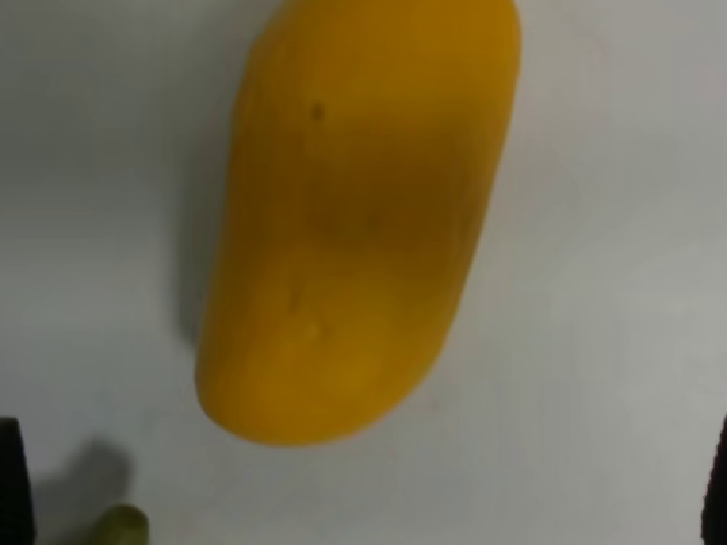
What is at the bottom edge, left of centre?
It is the rounded tip of a green object that is only partly in view.
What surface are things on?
A plain whitish-grey surface
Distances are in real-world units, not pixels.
How far does point 79,311 sit from point 282,451?
roughly 6.9 cm
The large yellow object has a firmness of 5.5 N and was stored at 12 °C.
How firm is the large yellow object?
5.5 N
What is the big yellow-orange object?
It looks like a mango
